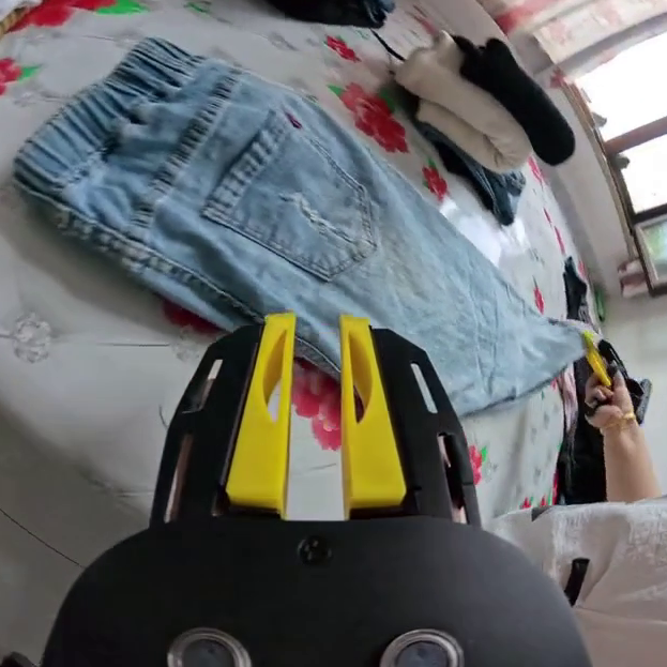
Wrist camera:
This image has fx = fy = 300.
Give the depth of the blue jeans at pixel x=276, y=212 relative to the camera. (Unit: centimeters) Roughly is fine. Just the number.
23
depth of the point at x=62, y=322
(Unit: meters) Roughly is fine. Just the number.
0.14
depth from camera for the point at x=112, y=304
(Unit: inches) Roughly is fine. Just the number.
6
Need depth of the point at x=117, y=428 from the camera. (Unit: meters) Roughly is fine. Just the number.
0.15
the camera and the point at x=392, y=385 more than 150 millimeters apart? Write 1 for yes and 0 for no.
0
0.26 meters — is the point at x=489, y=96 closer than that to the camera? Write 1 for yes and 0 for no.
0
